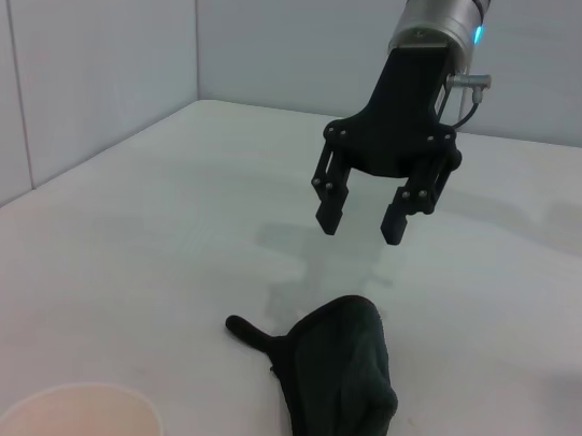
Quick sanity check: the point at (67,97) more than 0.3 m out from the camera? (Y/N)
Y
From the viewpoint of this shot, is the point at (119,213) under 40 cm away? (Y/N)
N
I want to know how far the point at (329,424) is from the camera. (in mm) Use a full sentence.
The point at (329,424) lies at roughly 386 mm from the camera.
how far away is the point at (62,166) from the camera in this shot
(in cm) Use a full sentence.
From the lens, the point at (62,166) is about 71.6 cm away.
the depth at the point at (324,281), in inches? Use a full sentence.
Along the camera's viewing axis, the point at (324,281) is 21.4 in out.
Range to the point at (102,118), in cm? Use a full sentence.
The point at (102,118) is at a depth of 76.9 cm.
